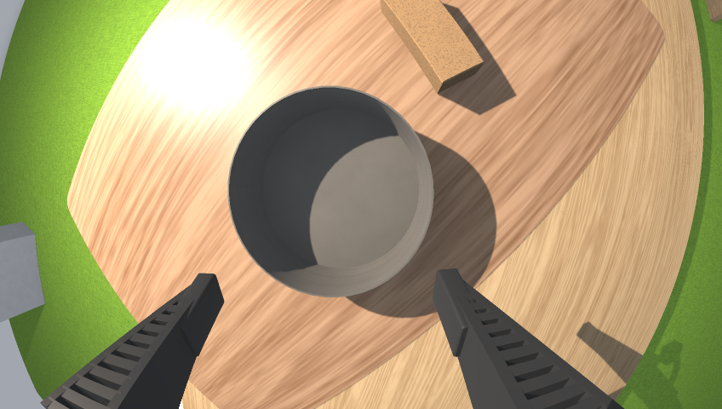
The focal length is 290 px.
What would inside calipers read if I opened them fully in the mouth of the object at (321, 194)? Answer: Roughly 12.9 cm.
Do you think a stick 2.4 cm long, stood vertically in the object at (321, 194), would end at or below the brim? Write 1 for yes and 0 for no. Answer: 1
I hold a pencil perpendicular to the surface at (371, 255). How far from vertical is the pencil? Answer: Roughly 1°.
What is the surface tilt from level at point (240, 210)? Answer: Roughly 88°.
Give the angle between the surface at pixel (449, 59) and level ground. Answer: Roughly 0°.
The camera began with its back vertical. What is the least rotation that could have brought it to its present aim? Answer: Roughly 80°.
